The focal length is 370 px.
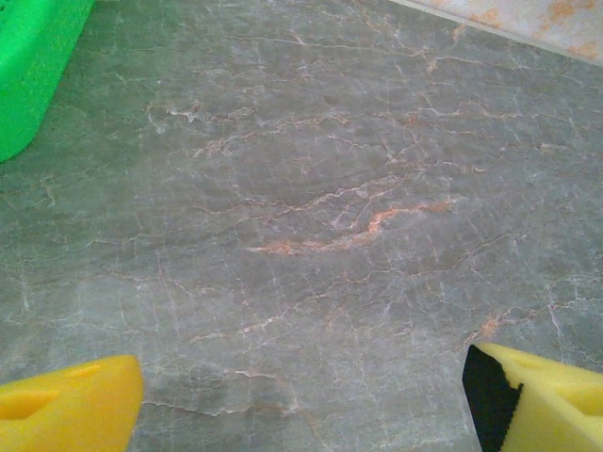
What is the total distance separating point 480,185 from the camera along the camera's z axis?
12.79 inches

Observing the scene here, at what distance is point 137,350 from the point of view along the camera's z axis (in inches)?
8.34

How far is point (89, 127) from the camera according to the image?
0.26 metres

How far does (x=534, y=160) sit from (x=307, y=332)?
0.28 metres

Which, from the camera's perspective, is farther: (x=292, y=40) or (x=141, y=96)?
(x=292, y=40)

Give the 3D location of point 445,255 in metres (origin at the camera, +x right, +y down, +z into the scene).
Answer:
(0.115, 0.022, 0.286)

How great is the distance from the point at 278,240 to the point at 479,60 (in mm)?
315

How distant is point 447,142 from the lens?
33.6cm

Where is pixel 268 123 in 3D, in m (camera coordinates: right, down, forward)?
(-0.023, -0.083, 0.297)

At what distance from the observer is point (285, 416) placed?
0.710ft

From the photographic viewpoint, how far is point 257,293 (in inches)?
9.50

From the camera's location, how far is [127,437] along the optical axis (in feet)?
0.28

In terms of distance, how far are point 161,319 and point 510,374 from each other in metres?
0.19

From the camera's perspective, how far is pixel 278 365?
22.7 centimetres

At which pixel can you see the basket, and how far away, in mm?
(28,66), 169 mm

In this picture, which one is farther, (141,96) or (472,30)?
(472,30)

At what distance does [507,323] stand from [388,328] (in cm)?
9.8

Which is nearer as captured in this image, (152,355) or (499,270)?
(152,355)
